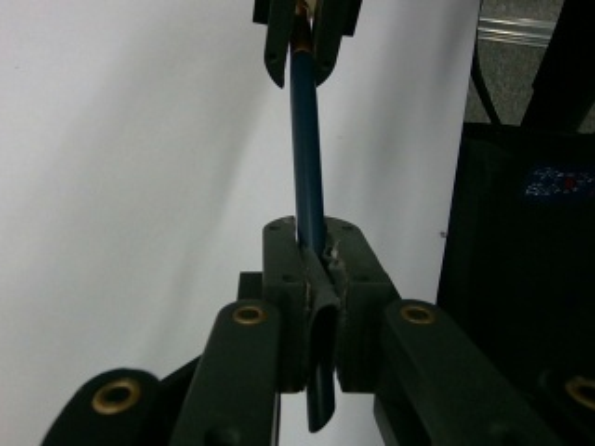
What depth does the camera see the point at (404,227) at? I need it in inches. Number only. 8.0
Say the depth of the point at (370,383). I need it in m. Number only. 0.082
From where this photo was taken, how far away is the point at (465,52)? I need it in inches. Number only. 9.9
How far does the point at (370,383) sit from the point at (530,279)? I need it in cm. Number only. 16.9
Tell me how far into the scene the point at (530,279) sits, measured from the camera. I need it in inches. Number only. 8.4
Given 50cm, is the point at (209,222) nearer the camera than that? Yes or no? yes
